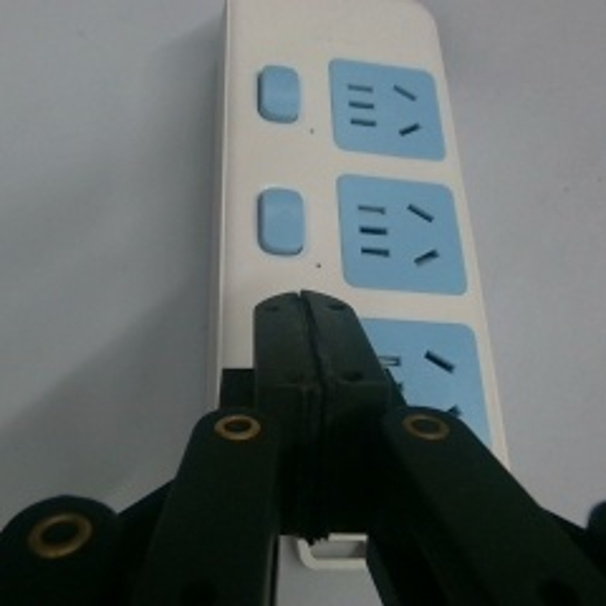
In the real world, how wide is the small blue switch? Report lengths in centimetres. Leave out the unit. 1.2
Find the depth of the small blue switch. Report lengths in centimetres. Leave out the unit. 14.3
